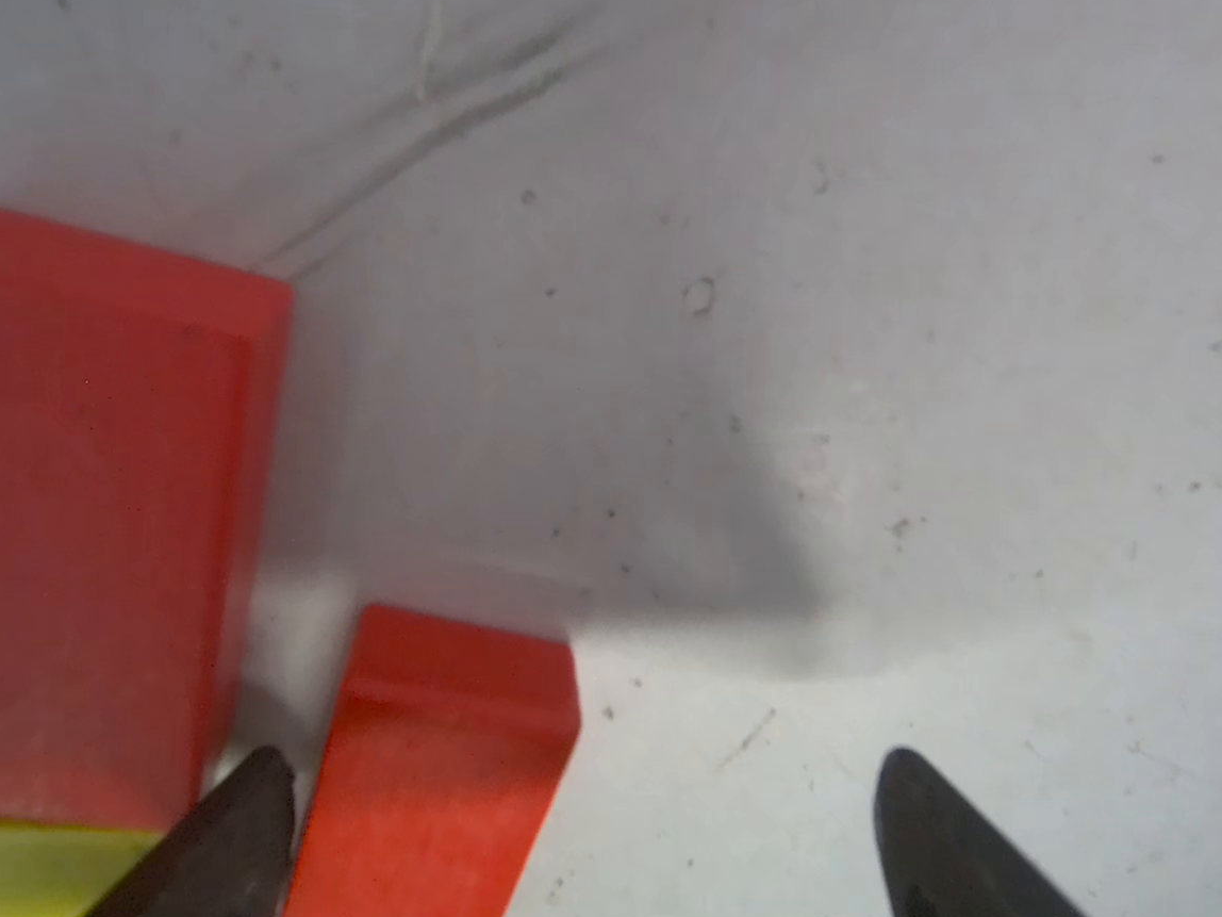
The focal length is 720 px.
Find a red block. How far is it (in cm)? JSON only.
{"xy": [457, 715], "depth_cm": 8.4}
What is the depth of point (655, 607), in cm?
9.8
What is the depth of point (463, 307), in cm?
7.9
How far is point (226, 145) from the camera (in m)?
0.070
